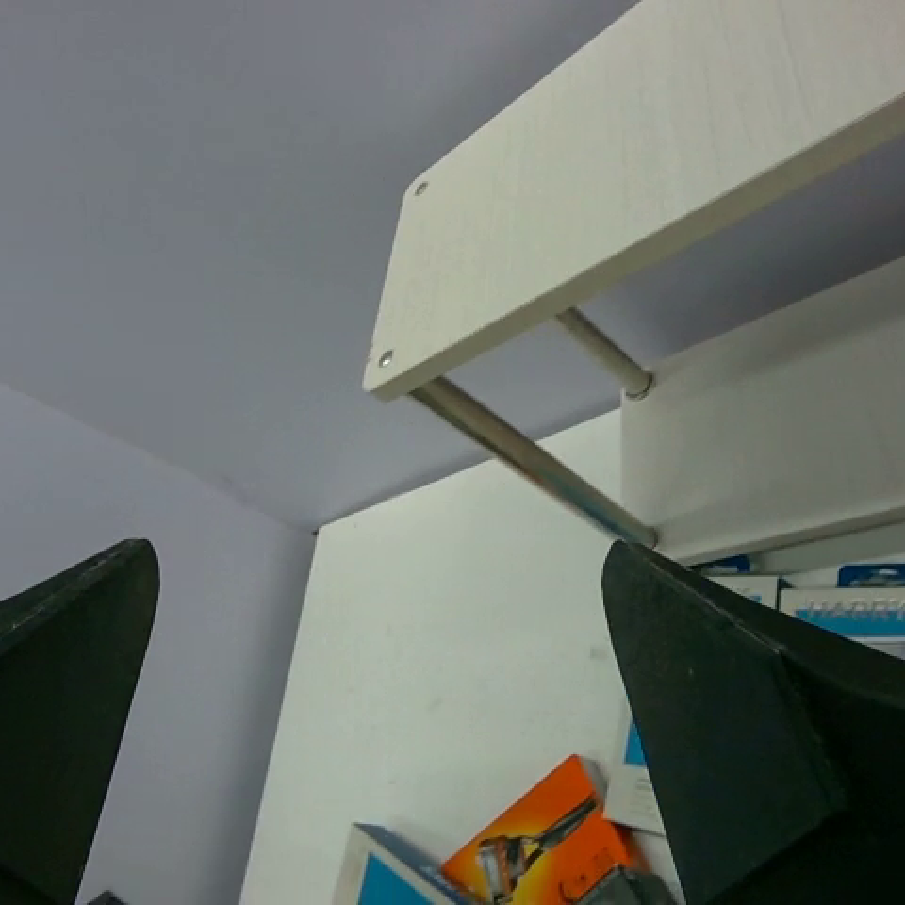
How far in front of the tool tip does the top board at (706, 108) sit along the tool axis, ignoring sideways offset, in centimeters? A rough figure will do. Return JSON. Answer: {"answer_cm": 25}
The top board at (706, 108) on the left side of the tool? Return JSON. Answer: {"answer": false}
